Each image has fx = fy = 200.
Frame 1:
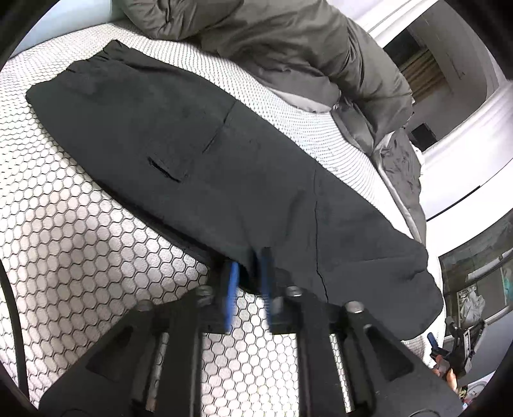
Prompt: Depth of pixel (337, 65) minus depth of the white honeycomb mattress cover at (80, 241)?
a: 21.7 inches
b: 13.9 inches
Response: b

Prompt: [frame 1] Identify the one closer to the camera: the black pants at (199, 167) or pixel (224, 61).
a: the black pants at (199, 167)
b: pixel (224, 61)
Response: a

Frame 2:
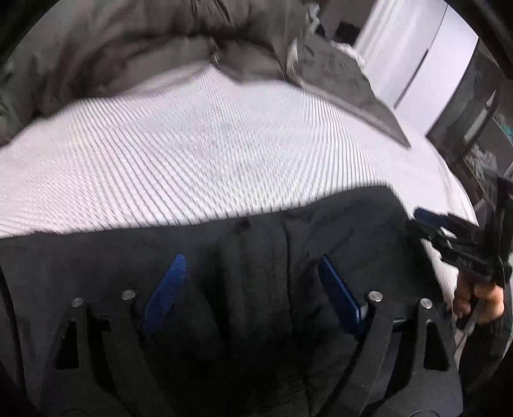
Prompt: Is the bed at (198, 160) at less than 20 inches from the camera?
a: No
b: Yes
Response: b

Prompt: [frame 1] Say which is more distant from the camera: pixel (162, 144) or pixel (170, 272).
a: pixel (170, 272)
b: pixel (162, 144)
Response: b

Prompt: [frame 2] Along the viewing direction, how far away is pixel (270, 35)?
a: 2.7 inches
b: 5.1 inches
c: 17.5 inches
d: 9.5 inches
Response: c

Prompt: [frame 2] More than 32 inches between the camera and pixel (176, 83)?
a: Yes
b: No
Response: b

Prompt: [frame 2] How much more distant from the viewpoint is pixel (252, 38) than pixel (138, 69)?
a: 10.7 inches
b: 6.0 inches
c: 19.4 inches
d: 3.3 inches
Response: b

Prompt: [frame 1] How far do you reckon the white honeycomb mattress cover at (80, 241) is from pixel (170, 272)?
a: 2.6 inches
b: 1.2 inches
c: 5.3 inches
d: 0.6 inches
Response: a

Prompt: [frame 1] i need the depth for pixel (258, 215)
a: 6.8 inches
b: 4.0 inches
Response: a

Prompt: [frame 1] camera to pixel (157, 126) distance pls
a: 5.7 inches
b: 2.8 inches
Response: a

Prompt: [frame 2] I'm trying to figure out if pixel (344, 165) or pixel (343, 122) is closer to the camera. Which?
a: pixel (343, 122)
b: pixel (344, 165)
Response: b

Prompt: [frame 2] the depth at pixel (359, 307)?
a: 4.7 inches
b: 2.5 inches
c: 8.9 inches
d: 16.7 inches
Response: b

